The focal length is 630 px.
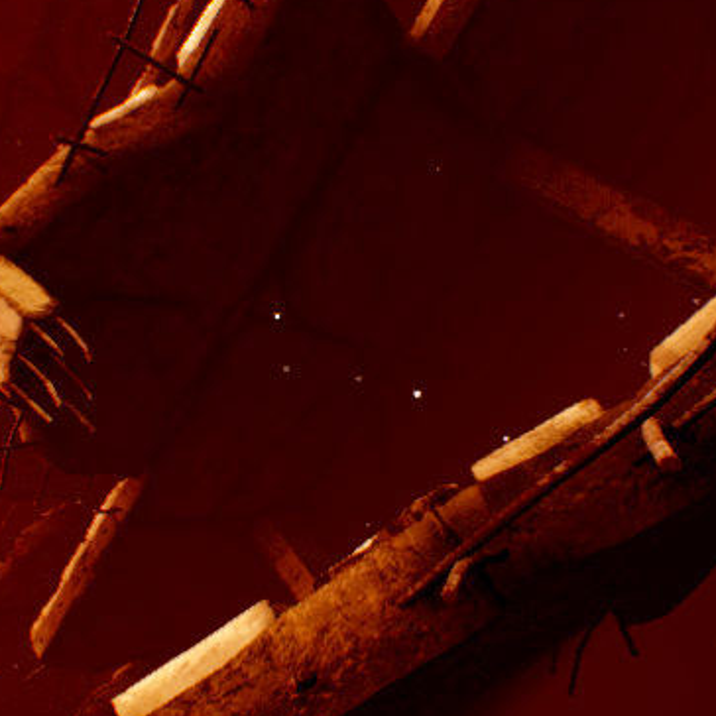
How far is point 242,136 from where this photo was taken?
4009 mm

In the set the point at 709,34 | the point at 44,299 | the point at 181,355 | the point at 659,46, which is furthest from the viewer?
the point at 709,34

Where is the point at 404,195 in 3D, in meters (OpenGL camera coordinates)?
(0.41, 1.50, -5.97)

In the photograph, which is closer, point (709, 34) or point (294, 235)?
point (294, 235)

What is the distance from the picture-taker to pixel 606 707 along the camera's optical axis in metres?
12.1

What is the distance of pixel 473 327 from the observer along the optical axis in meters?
8.20

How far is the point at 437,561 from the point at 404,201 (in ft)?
15.4

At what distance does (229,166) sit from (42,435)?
7.43ft

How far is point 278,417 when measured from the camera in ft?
21.5

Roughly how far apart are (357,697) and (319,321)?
15.6ft

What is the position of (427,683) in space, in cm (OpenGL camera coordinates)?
(28, -137, -262)

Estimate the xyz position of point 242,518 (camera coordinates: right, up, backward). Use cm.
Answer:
(-142, -195, -748)

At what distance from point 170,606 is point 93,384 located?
14.4 ft

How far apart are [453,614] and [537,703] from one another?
1324 cm

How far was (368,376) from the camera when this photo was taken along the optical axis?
744cm

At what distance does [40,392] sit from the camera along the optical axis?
12.8ft

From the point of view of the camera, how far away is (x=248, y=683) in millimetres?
1710

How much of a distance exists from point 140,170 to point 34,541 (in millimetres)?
8347

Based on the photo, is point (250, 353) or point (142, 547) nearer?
point (250, 353)

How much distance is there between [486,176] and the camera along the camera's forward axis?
6569mm

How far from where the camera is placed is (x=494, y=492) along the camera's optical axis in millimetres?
1877

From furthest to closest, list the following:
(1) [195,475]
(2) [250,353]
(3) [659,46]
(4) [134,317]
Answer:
(3) [659,46]
(1) [195,475]
(2) [250,353]
(4) [134,317]

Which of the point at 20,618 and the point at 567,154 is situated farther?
the point at 20,618
